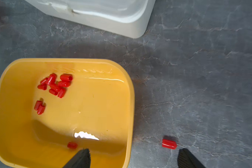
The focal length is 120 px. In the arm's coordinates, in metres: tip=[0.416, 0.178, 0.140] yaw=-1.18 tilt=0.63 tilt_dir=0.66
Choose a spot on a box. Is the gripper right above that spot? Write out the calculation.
Box: pixel (93, 105)
Spot straight below the gripper: (147, 129)
Gap right in the picture ~ -0.106 m
Gap up in the picture ~ 0.038 m
Picture right, in the arm's axes = (cos(yaw), sin(yaw)) = (cos(-1.18), sin(-1.18)) = (0.381, -0.925)
Picture up, in the arm's axes = (-sin(yaw), cos(yaw)) = (0.925, 0.381)
Move = gap right * picture right + gap up * picture up = -0.106 * (0.381, -0.925) + 0.038 * (0.925, 0.381) = (-0.005, 0.113) m
Goal = tip + move = (0.416, 0.178) + (-0.005, 0.113) = (0.411, 0.291) m
Length of the move = sqrt((-0.005)**2 + 0.113**2) = 0.113 m
Lined up (within 0.02 m)? 0.113 >= 0.02, so no
